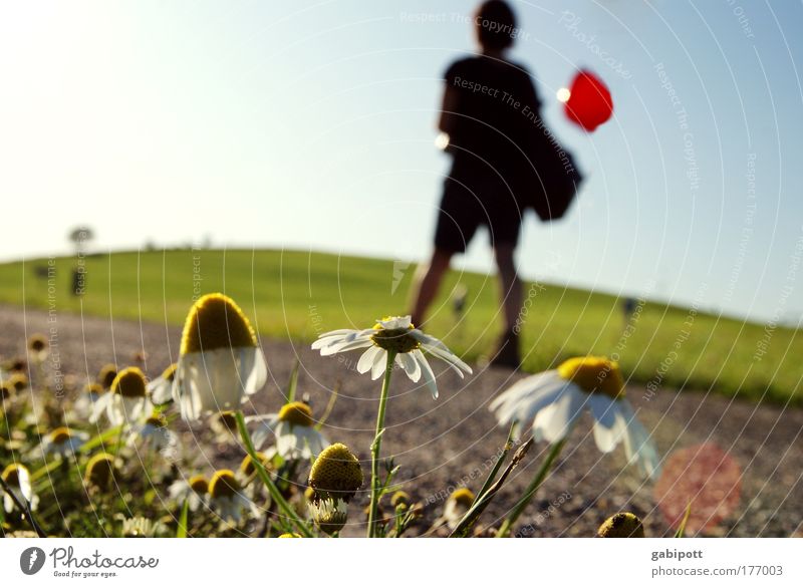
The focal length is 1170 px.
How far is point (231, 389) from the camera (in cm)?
17.1
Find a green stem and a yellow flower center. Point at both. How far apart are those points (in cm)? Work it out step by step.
Green stem: at (376, 447), depth ≈ 17.4 cm
Yellow flower center: at (216, 325), depth ≈ 17.4 cm
Difference in the image plane ≈ 3.0 cm
Depth difference = 17.4 - 17.4 = 0.0 cm
Distance = sqrt(difference in the image plane^2 + depth difference^2) = sqrt(3.0^2 + 0.0^2) = 3.0 cm
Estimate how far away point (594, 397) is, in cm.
16.4
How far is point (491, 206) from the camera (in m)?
0.24
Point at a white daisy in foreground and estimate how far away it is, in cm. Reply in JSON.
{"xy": [572, 400], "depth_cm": 16.3}
